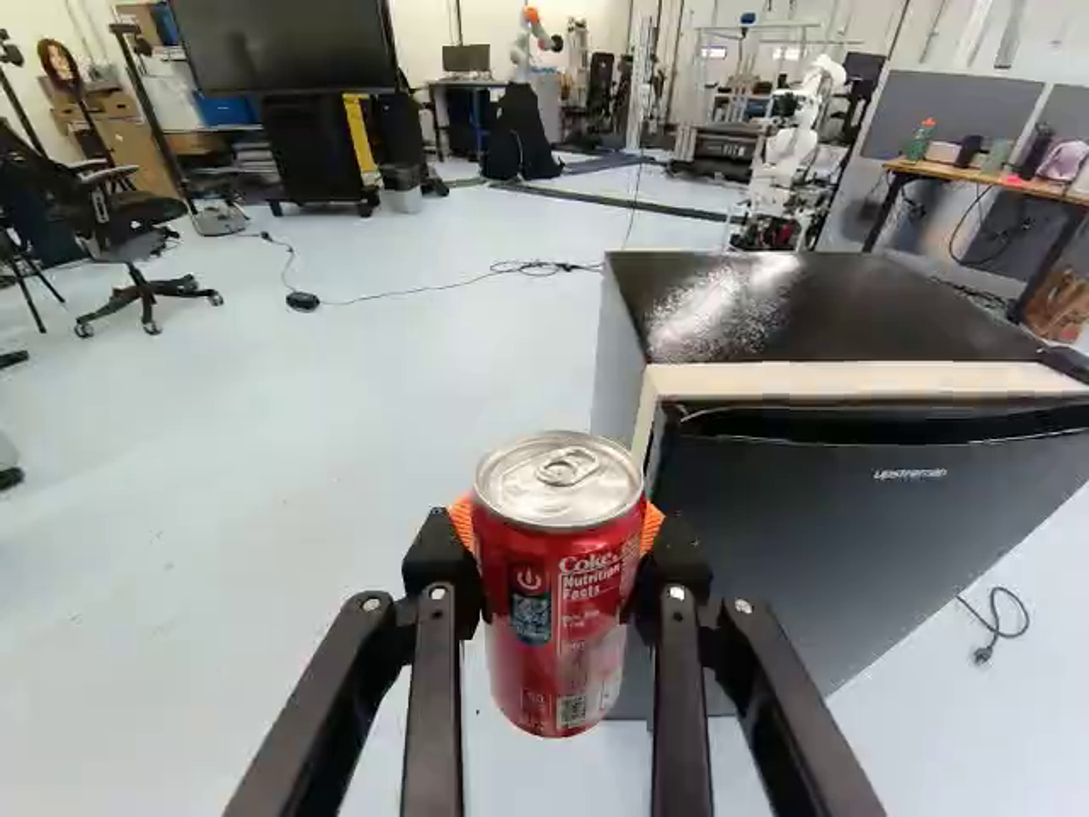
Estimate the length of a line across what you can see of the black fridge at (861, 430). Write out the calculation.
Physical size ~ 54.5 cm
Edge pixels: (715, 256), (981, 573)
Size in the image = sqrt((981 - 715)**2 + (573 - 256)**2) = 414 px
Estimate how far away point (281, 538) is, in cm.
110.5
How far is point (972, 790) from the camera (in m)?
0.764
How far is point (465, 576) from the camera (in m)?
0.136
